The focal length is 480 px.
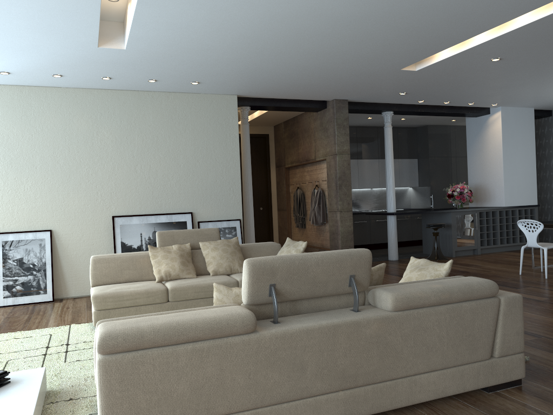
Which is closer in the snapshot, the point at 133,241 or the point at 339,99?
the point at 133,241

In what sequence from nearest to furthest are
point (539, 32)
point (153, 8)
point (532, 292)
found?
point (153, 8)
point (539, 32)
point (532, 292)

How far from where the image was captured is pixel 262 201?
1110cm

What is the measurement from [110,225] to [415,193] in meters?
8.18

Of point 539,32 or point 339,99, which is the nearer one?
point 539,32

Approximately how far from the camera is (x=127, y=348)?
2171mm

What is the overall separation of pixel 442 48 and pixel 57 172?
17.6 ft

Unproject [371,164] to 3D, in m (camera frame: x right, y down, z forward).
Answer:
(2.35, -1.06, 11.82)

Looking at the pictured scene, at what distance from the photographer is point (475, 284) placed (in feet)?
9.65

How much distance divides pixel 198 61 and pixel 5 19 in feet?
7.01

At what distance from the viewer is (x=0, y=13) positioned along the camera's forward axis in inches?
165

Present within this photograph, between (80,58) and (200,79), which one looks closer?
(80,58)

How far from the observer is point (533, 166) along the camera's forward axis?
10170 millimetres

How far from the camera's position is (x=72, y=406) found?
9.87 feet

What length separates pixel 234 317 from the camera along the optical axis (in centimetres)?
237

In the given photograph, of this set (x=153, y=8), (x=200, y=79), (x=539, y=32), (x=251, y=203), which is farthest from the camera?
(x=251, y=203)

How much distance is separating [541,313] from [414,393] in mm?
2841

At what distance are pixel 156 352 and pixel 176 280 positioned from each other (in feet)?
10.9

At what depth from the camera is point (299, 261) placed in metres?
2.66

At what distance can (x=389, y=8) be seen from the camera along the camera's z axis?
446cm

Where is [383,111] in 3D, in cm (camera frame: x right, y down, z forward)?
(205, -185, 920)

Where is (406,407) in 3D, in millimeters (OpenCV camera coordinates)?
(765, 1179, 2821)

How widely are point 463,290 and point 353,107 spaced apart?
645cm
